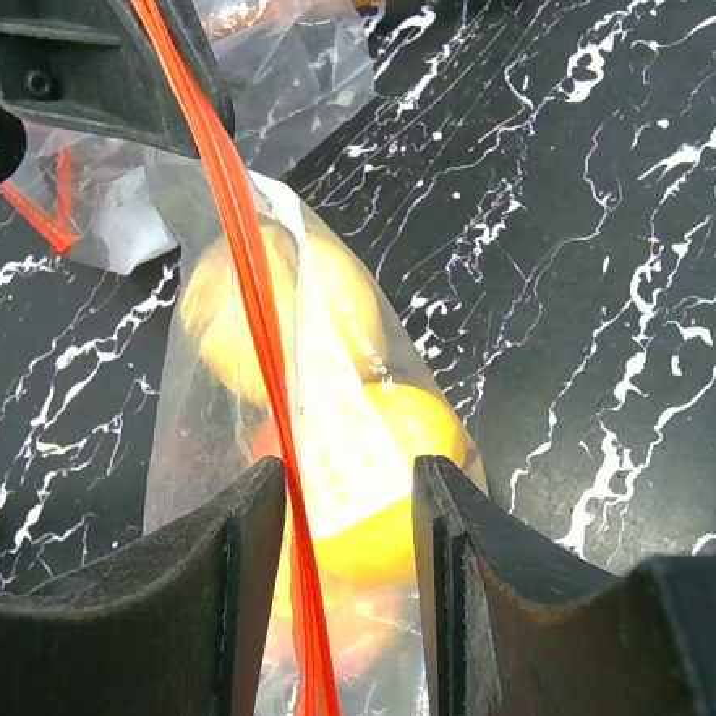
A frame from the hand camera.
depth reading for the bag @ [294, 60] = 378 millimetres
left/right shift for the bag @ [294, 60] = Left: 40 millimetres
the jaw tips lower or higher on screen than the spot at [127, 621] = Higher
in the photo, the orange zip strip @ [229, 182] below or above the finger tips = Above
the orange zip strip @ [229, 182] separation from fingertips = 71 millimetres
